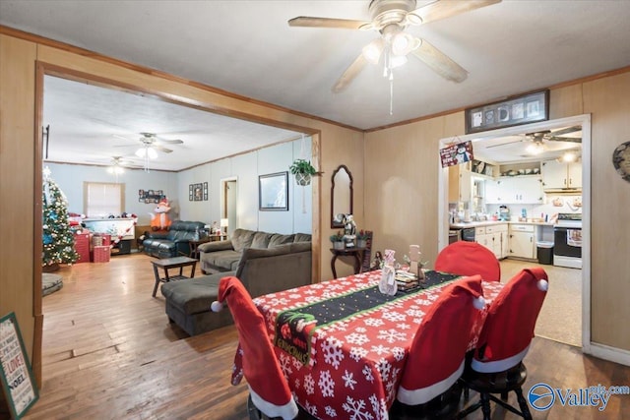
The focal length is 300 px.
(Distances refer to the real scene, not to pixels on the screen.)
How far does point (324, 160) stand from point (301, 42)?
6.31ft

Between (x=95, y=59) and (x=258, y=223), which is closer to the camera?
(x=95, y=59)

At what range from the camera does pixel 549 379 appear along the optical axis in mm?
2234

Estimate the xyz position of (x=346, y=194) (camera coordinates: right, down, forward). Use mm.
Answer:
(451, -222, 4184)

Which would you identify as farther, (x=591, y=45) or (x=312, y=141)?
(x=312, y=141)

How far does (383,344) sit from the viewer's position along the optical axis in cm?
116

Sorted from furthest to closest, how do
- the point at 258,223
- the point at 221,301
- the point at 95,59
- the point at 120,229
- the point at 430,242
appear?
the point at 120,229, the point at 258,223, the point at 430,242, the point at 95,59, the point at 221,301

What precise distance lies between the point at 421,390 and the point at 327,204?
2.90 m

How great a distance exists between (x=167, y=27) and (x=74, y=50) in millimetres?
823

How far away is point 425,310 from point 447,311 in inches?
20.8

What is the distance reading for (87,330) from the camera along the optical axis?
3105 mm

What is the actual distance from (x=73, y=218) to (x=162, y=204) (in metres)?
2.07

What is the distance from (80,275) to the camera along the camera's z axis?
545 centimetres

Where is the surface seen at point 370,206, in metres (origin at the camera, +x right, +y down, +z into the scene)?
(0.82, -0.06, 4.36)

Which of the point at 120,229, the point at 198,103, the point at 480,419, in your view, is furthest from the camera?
the point at 120,229

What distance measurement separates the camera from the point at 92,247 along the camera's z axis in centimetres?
691

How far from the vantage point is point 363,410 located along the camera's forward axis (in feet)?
3.48

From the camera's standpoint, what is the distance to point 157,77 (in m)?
2.51

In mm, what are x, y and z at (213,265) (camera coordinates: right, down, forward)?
(-1856, 1004, 5406)

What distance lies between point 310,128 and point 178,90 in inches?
62.7

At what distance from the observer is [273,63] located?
2.37m

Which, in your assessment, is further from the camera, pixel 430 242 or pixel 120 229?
pixel 120 229

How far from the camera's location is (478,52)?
2205 millimetres
